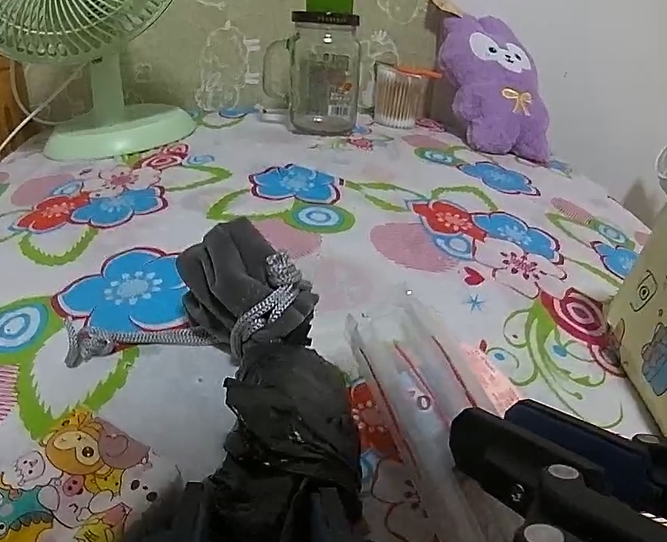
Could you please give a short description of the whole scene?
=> A table with a colorful cloth holds a pale green fan, a clear glass jar with a handle, a container of cotton swabs and a purple plush toy along the back. Nearer the camera are a grey drawstring pouch, a crumpled black plastic bag and some clear plastic packaging. Black gripper parts are visible at the bottom edge, and a light-colored item with cartoon drawings is partly in view on the right.
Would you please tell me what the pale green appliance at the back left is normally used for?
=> Blowing air to cool people
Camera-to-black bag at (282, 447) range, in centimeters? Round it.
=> 12
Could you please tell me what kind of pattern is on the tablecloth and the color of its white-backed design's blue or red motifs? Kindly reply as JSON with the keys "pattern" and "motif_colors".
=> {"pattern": "floral", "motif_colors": ["blue", "red"]}
